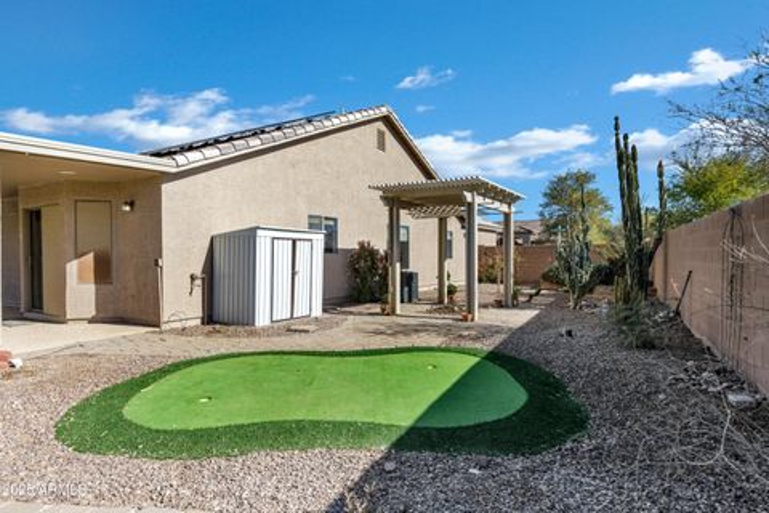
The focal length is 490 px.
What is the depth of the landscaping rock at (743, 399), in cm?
478.5
